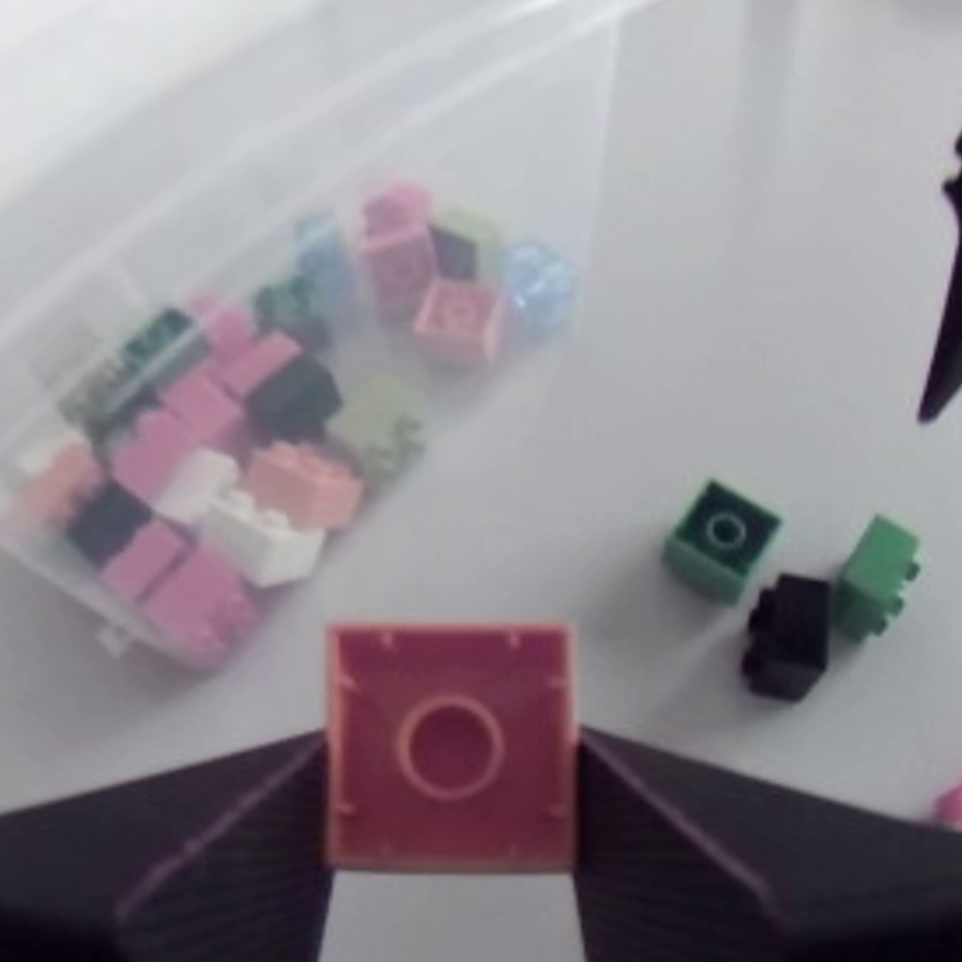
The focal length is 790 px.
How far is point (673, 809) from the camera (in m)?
0.065
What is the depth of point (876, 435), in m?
0.299
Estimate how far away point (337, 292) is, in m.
0.203
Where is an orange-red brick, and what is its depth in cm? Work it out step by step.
Position in the image: (453, 743)
Edges: (451, 627), (451, 872)
Span in the image = 872 - 627 = 245 px
True span ≈ 3.2 cm
Depth = focal length × true span / span in the image = 790 × 3.2 / 245 = 10.3 cm
